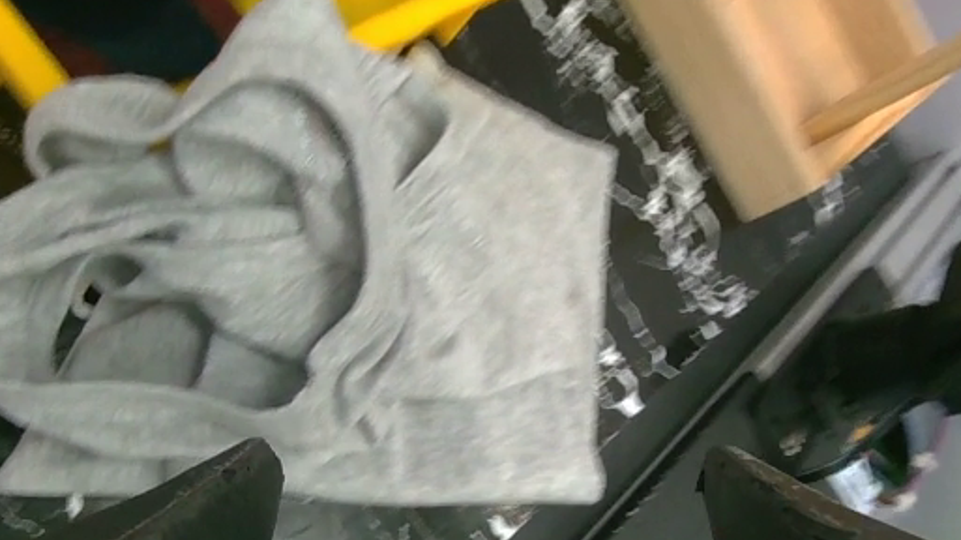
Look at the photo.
Along the horizontal axis, is the grey cloth at pixel (341, 250) to the left of the gripper? True or false?

True.

To put the grey cloth at pixel (341, 250) at the yellow bin at pixel (403, 6), which way in the frame must it move? Answer with up or down.

up

gripper too close to the yellow bin at pixel (403, 6). which way should it move sideways, left or right?

right

